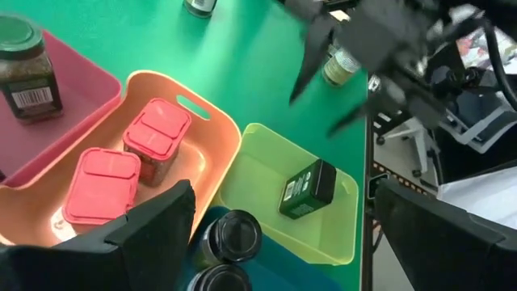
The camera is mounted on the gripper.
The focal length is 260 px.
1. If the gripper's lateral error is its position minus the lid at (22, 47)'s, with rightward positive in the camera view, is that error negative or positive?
Positive.
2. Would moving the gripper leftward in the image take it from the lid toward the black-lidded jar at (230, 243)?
No.
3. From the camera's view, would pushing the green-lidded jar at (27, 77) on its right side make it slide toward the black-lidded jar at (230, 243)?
No.
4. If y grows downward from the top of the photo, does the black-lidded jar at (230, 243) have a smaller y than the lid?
No.
